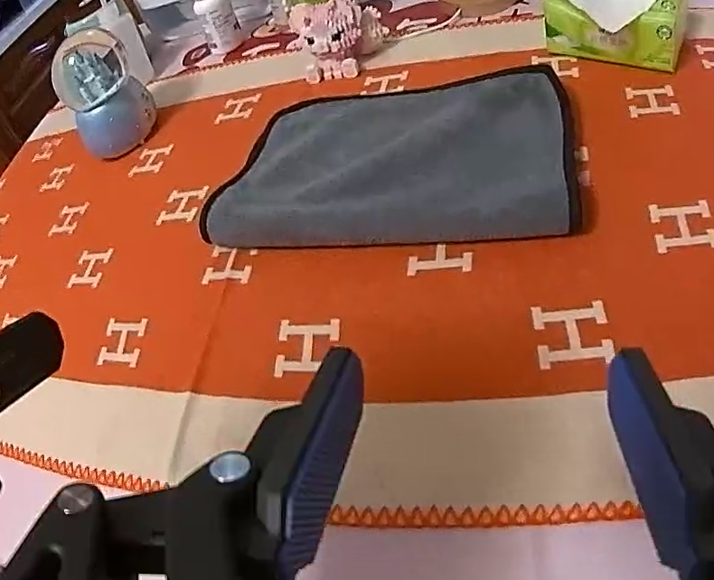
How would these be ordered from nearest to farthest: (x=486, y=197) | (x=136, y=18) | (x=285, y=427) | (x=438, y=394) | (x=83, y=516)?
(x=83, y=516) → (x=285, y=427) → (x=438, y=394) → (x=486, y=197) → (x=136, y=18)

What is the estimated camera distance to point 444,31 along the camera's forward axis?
0.57 metres

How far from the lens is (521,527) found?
0.872 feet

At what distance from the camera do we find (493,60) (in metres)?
0.51

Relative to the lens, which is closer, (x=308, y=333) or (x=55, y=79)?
(x=308, y=333)

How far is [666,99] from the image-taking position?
0.41 meters

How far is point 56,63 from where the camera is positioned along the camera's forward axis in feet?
1.73

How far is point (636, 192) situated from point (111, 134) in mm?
551

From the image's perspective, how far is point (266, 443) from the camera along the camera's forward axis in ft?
0.34

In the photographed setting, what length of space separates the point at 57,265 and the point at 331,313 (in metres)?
0.34

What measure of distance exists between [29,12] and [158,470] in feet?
5.62

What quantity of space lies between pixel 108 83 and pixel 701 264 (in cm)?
61.7

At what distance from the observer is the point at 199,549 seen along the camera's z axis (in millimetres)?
77

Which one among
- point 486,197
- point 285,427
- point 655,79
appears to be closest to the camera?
point 285,427

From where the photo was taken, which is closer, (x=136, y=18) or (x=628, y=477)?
(x=628, y=477)

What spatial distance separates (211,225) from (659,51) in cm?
42.3

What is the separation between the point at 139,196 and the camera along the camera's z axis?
21.61 inches

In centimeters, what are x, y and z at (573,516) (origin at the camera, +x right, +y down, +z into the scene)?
(10.6, 12.3, 25.9)

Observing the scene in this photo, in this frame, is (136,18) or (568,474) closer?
(568,474)

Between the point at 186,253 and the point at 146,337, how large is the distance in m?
0.09

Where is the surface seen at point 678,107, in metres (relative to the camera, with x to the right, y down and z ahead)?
(0.274, -0.155, 0.400)

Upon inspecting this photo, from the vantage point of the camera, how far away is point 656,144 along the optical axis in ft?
1.26

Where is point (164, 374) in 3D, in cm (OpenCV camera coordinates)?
(-14.8, 6.6, 40.0)
